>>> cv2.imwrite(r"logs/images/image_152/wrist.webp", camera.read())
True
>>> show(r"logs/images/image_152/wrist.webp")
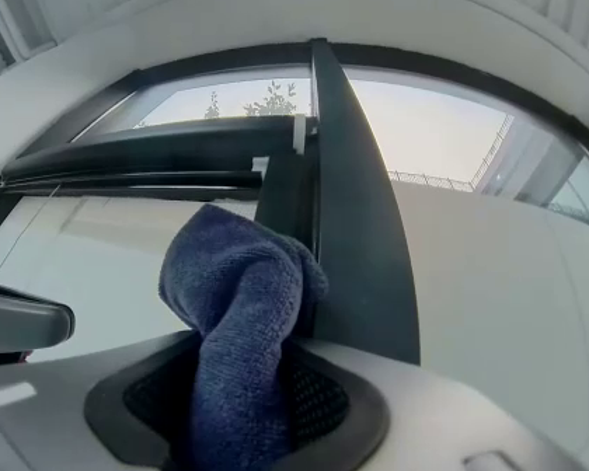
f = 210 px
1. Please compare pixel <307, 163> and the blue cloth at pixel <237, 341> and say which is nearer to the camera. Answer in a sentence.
Between pixel <307, 163> and the blue cloth at pixel <237, 341>, the one more in the foreground is the blue cloth at pixel <237, 341>.
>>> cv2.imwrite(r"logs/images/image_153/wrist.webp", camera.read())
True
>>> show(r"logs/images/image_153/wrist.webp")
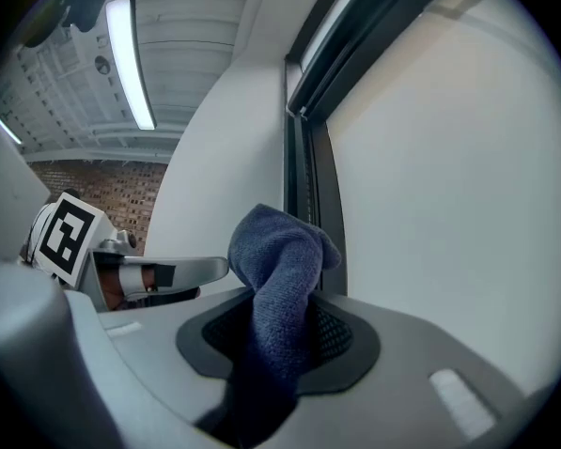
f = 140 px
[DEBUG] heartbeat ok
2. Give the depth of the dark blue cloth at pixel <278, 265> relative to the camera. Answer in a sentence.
The dark blue cloth at pixel <278, 265> sits 3.7 in from the camera.
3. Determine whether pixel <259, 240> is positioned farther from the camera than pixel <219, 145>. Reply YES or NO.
NO.
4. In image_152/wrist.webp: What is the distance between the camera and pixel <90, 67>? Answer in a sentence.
Seen from the camera, pixel <90, 67> lies at a depth of 19.5 in.
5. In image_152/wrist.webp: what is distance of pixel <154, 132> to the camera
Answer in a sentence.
Pixel <154, 132> appears at a camera distance of 8.0 in.
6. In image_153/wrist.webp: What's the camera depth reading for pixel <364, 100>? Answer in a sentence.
The camera depth at pixel <364, 100> is 8.4 in.
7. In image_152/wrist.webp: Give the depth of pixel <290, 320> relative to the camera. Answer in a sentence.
The range from the camera to pixel <290, 320> is 3.5 in.
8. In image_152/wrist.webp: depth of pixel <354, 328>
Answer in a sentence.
The camera sees pixel <354, 328> at a depth of 4.2 in.
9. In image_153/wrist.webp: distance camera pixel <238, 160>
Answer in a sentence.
The estimated depth of pixel <238, 160> from the camera is 12.7 in.
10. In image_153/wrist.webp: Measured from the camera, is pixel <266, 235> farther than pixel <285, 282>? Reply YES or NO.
YES.
